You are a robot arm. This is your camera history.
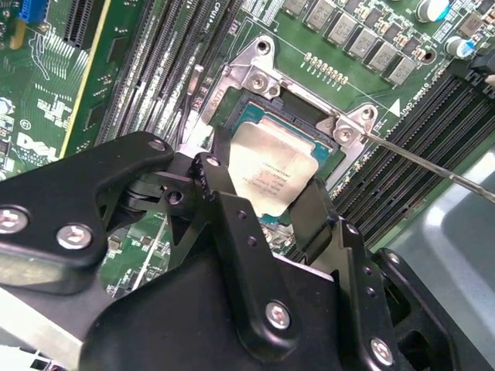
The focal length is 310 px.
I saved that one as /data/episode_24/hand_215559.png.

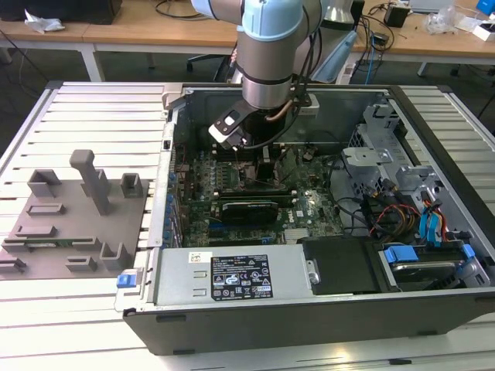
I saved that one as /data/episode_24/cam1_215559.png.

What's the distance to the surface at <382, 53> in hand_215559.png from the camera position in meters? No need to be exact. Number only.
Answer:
0.12
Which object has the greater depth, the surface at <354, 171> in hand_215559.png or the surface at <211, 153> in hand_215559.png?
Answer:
surface at <354, 171> in hand_215559.png
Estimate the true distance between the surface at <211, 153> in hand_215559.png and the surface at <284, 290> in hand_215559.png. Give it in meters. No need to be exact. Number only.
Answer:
0.06
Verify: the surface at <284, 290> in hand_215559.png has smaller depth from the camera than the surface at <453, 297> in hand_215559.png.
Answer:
Yes
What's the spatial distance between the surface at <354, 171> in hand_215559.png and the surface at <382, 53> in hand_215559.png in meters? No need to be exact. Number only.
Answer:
0.06
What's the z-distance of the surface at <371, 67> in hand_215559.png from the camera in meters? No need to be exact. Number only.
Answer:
0.13
